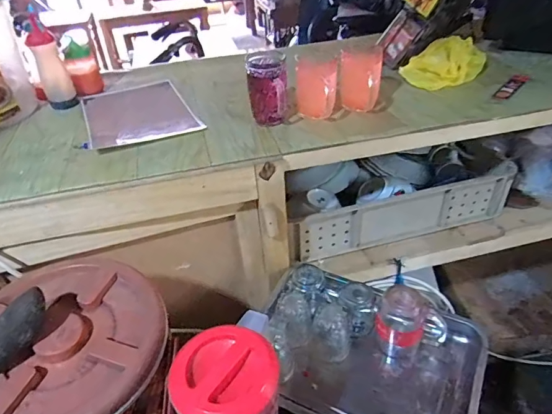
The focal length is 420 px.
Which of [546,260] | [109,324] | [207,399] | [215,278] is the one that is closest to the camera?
[207,399]

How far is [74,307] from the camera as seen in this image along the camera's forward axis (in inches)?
23.52

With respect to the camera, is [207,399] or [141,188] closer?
[207,399]

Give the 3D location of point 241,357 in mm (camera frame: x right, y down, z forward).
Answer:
(-41, 179, 498)

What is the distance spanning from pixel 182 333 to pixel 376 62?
26.01 inches

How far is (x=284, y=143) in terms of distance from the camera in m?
0.745

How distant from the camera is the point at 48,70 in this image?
0.873m

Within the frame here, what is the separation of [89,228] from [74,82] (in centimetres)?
39.0

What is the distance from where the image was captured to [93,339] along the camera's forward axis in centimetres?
56.3

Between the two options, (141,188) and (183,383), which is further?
(141,188)

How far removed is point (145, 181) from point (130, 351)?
27.6cm

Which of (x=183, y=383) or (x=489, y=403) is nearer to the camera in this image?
(x=183, y=383)

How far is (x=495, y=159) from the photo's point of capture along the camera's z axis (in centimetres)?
108.5

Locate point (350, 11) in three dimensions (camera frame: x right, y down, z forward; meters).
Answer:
(0.465, -1.227, 2.619)

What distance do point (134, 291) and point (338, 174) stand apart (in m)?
0.612

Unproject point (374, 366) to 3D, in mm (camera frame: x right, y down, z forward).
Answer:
(169, 273, 715)

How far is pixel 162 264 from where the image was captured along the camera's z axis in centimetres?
83.6

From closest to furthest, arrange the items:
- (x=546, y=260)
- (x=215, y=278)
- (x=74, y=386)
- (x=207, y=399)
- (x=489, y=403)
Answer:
(x=207, y=399) < (x=74, y=386) < (x=215, y=278) < (x=489, y=403) < (x=546, y=260)

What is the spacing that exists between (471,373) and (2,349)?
2.245 ft

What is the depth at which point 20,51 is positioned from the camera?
890mm

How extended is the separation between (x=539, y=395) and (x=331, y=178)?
927 millimetres

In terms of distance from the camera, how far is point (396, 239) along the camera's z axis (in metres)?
0.993

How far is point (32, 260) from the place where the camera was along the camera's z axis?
72.3 cm
